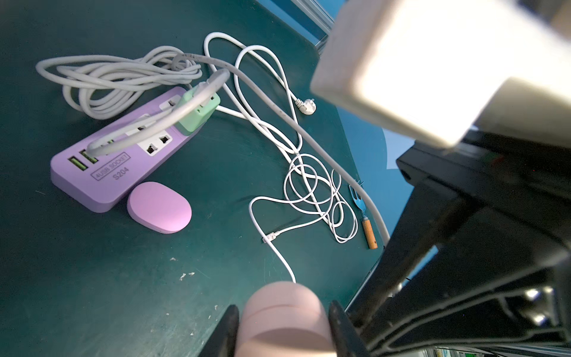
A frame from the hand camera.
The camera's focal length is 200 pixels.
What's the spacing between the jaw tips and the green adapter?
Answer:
7.6 inches
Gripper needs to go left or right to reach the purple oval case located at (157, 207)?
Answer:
left
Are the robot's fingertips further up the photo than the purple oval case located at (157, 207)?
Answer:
no
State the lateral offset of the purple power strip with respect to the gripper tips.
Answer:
left 6.0 inches
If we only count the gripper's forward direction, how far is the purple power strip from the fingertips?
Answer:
3.5 inches
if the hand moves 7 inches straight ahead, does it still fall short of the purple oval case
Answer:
no
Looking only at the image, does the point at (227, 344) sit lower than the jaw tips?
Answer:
yes
